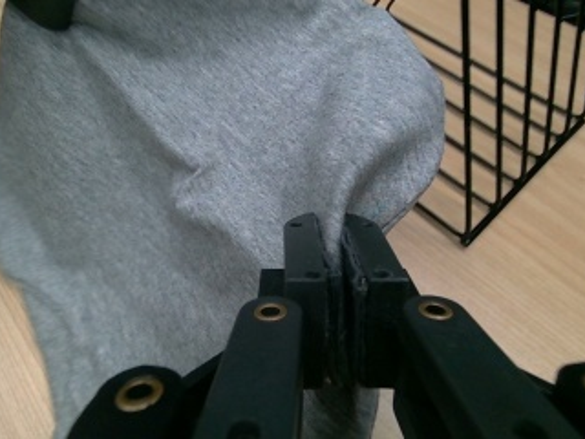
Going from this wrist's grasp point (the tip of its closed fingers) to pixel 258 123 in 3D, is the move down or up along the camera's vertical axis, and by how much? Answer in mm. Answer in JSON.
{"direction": "up", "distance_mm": 48}

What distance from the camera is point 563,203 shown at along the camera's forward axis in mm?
246

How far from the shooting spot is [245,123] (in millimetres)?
175

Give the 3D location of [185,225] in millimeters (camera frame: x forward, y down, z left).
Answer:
(173, 3, 47)

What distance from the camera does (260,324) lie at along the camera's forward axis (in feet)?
0.217

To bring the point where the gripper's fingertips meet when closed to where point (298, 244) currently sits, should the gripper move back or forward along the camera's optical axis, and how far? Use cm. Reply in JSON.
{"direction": "back", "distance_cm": 2.0}

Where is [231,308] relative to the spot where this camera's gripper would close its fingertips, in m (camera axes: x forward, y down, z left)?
(0.049, 0.029, 0.034)

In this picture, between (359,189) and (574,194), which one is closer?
(359,189)

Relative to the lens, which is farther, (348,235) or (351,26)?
(351,26)

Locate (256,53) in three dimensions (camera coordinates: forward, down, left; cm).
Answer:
(17.8, -7.4, 1.6)

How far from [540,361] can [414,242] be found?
8.2 cm

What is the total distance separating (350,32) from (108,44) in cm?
11.0

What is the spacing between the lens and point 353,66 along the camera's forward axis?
0.544 ft

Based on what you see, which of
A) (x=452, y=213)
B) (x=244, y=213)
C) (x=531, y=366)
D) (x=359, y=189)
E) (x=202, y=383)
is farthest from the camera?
(x=452, y=213)

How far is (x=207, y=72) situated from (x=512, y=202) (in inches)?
7.64

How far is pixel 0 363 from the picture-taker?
0.179 metres

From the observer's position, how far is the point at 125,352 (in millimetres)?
177

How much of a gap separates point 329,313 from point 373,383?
0.056 feet

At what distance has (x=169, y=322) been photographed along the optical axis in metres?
0.177

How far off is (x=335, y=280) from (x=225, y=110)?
11.3 centimetres

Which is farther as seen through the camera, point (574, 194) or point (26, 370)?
point (574, 194)

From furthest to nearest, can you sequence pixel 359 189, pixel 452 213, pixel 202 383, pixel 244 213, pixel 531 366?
1. pixel 452 213
2. pixel 531 366
3. pixel 244 213
4. pixel 359 189
5. pixel 202 383

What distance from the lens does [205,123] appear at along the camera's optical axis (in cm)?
17.7

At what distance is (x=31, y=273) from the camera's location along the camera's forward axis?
195 millimetres

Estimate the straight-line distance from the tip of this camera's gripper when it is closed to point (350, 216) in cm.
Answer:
1.0

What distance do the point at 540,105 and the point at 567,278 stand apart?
0.155m

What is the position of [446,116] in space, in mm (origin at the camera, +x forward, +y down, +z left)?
(292, -76, -114)
